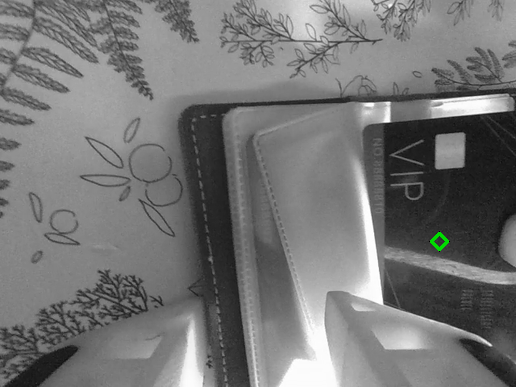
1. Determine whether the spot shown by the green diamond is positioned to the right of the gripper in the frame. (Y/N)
Y
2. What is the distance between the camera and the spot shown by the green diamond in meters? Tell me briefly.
Maybe 0.104 m.
